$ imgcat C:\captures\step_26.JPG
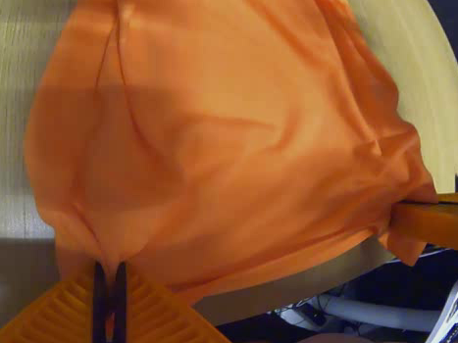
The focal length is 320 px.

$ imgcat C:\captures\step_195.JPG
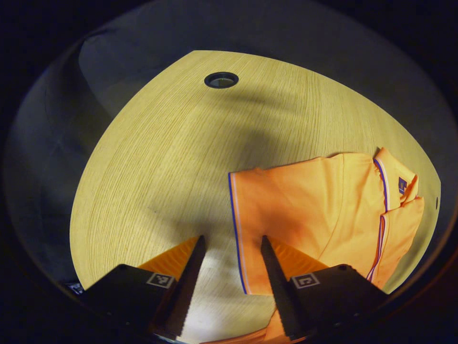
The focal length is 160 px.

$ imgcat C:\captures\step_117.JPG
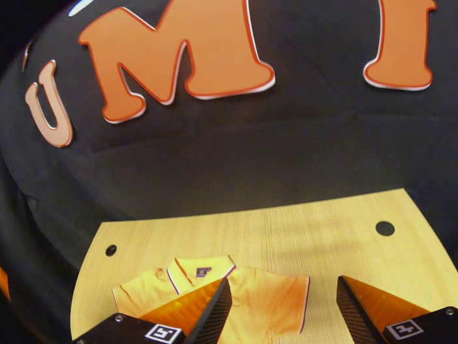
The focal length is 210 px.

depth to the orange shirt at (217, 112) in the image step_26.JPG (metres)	0.176
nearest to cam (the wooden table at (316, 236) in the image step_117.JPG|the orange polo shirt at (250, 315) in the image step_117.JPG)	orange polo shirt
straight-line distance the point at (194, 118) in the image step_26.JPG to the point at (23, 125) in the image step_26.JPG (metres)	0.091
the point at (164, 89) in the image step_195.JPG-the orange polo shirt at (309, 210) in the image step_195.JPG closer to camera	orange polo shirt at (309, 210) in the image step_195.JPG
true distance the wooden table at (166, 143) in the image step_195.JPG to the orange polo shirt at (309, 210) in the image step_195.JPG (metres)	0.193
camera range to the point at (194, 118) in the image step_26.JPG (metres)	0.168
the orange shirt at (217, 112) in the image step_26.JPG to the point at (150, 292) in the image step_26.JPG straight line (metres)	0.113
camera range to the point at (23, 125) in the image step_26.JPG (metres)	0.128
